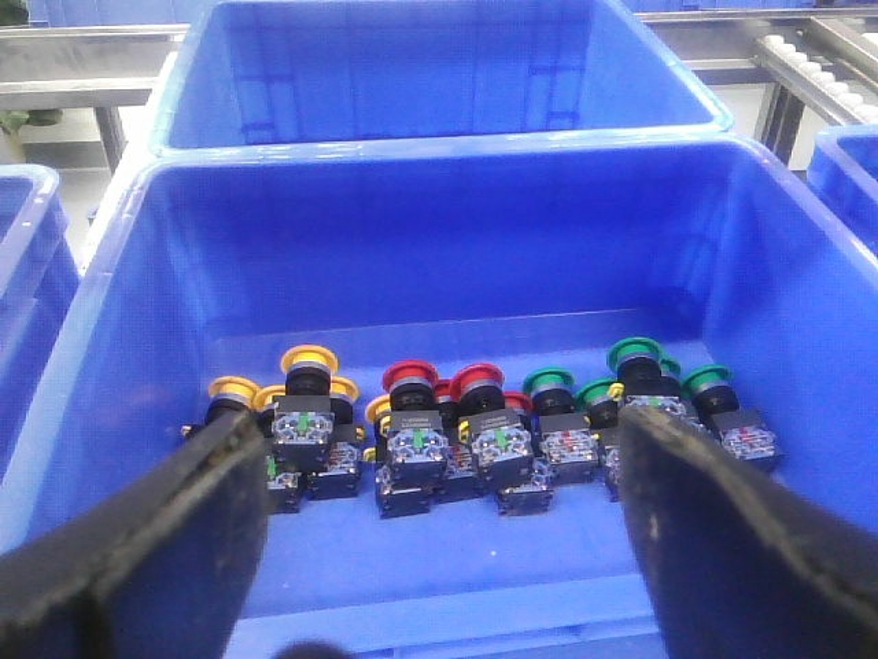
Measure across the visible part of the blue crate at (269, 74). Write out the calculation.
Physical size ≈ 43.3 cm
Opposite edges: (171, 78), (678, 59)
Size in the image = sqrt((678 - 171)^2 + (78 - 59)^2) = 507 px
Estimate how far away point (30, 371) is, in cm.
36.6
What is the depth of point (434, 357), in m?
0.527
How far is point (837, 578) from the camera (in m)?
0.064
